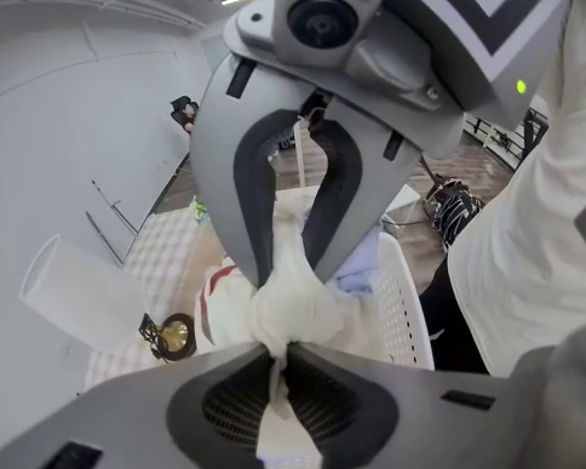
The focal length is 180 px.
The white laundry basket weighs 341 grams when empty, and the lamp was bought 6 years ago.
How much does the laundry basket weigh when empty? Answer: The laundry basket weighs 341 grams when empty.
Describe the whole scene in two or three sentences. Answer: A grey gripper with black pads is holding a piece of white fabric above a white perforated basket with more cloth in it. To the left, a lamp with a white shade is by a pale checked cloth, next to a plain light wall. A person in a white top is on the right, and a wooden-looking floor with other items can be seen in the background.
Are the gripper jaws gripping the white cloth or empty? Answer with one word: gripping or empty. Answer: Gripping
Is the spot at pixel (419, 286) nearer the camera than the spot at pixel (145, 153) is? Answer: yes
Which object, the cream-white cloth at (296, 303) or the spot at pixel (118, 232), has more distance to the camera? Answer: the spot at pixel (118, 232)
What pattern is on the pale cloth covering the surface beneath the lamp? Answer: A checked (gingham) pattern
